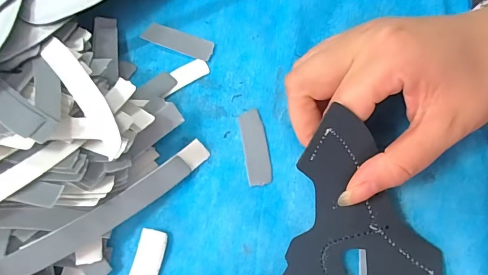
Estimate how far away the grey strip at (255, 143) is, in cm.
21.4
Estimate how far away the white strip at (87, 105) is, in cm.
19.2
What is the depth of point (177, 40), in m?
0.230
